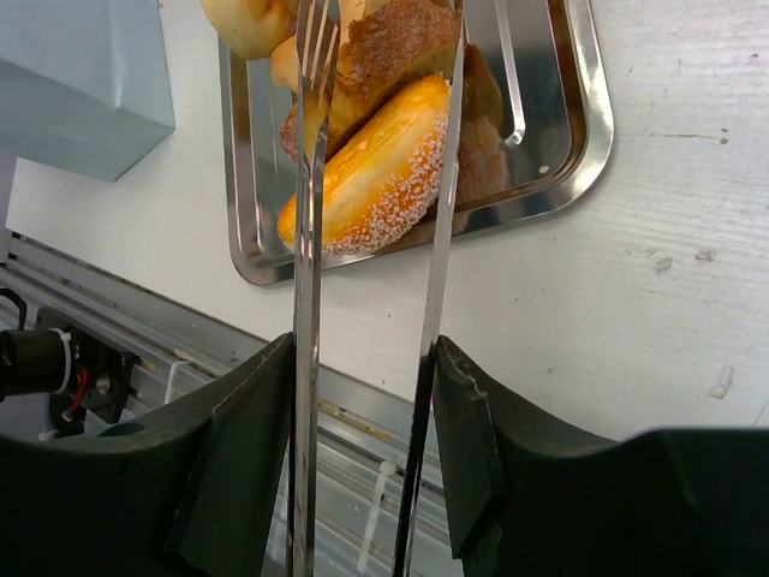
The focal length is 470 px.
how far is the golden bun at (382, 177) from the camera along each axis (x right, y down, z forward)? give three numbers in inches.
0.0, -2.2, 8.6
